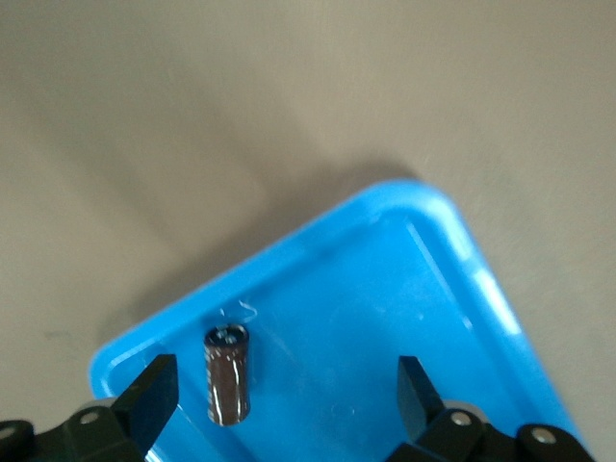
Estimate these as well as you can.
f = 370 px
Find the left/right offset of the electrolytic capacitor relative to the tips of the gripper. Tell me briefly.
It's 1.7 in left.

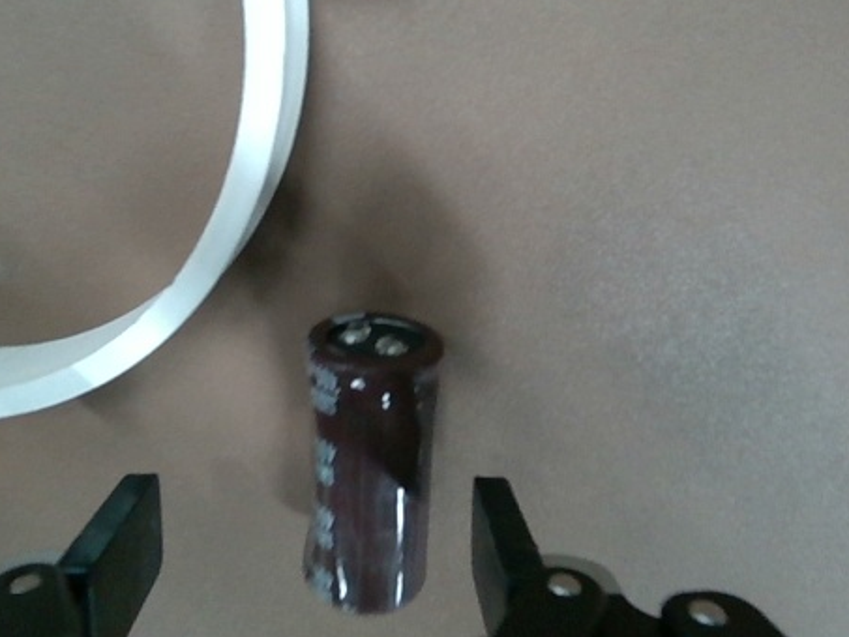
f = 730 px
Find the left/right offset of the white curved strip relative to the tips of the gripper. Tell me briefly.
It's 0.6 in left.

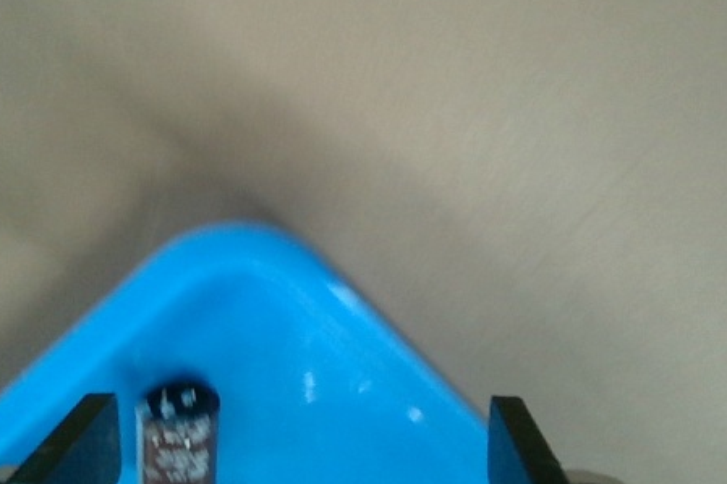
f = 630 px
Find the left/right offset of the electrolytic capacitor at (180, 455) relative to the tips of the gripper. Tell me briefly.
It's 1.8 in left.

